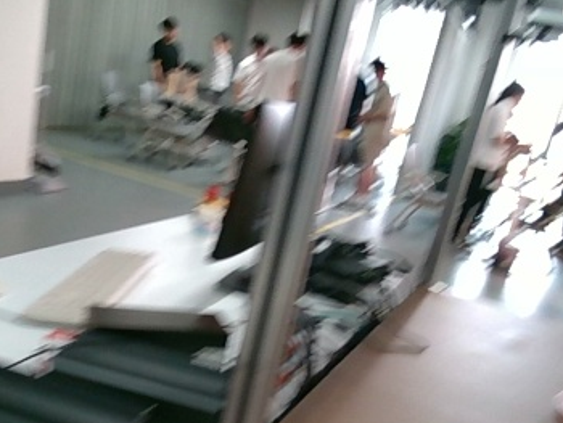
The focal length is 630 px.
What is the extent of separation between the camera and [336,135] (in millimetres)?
630

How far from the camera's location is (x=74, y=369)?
0.796 metres

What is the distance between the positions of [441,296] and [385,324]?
15.10 inches

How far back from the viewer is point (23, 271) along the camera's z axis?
4.038ft

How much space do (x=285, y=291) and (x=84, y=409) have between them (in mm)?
291

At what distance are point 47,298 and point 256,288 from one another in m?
0.631

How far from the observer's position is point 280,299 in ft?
2.089

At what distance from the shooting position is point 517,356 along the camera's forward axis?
1389mm

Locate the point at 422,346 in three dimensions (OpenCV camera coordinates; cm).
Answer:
(30.1, 29.0, 132.5)

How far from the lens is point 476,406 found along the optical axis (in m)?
1.081

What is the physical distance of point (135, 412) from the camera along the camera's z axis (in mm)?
726

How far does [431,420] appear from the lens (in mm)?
994

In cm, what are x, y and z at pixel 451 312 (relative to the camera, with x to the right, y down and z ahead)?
(44.0, 26.5, 161.5)

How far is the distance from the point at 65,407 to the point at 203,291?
0.658 m

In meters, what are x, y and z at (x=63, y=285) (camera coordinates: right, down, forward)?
(-0.428, 0.145, 1.199)

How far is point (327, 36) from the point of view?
0.568 metres
